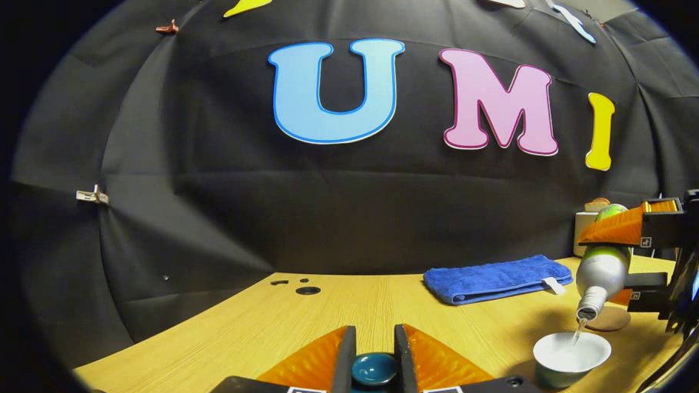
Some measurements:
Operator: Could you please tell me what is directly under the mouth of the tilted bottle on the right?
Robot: A small white bowl is under the mouth of the bottle.
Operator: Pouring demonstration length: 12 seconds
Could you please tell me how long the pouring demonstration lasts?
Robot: 12 seconds
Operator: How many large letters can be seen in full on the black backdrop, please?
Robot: Three large letters can be seen in full.
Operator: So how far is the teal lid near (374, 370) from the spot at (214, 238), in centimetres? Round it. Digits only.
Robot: 60
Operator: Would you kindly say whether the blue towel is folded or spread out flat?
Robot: It is folded.
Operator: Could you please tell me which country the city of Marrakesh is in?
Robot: Marrakesh is in Morocco.
